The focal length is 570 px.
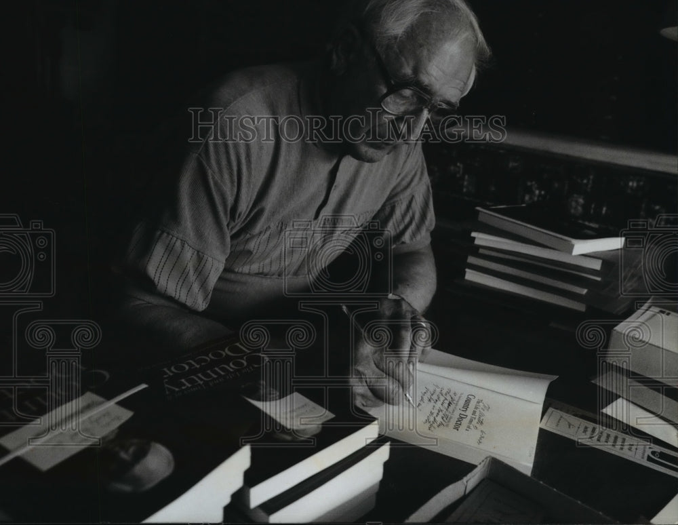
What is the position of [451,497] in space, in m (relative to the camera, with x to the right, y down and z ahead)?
(0.11, 0.24, 0.58)

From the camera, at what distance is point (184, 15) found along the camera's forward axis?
3.03ft

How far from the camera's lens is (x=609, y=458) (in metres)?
0.74

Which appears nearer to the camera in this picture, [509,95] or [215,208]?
[215,208]

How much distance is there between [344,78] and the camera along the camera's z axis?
1003 mm

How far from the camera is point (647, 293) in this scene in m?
1.20

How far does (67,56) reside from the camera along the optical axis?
0.78 meters

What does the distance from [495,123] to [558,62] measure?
20 centimetres

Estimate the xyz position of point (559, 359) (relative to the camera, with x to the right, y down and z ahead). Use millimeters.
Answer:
(388, 171, 1003)

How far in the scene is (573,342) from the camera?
1.08 m

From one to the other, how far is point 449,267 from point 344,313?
40 cm

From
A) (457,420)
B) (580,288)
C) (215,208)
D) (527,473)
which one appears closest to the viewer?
(527,473)

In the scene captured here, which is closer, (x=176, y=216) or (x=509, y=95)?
(x=176, y=216)

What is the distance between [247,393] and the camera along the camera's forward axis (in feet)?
2.06

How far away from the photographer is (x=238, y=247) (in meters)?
1.04

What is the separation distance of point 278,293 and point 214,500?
0.66 meters

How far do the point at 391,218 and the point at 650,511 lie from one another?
2.54 ft

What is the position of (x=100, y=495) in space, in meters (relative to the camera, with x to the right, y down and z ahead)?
(-0.19, 0.19, 0.46)

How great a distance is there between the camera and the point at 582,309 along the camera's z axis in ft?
3.73

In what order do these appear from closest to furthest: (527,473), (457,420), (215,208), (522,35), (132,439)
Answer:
(132,439), (527,473), (457,420), (215,208), (522,35)

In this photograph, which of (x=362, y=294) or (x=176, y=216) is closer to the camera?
(x=176, y=216)

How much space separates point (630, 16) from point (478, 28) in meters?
0.62

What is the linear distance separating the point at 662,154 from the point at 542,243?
46cm
